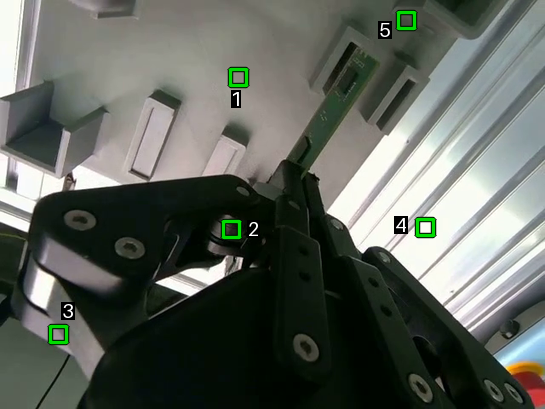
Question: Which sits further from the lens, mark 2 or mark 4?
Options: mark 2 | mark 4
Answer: mark 4

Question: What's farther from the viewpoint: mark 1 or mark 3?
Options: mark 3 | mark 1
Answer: mark 1

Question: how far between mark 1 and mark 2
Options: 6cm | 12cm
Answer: 12cm

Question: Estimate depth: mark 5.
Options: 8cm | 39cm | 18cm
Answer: 18cm

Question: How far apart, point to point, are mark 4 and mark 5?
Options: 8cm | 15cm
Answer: 15cm

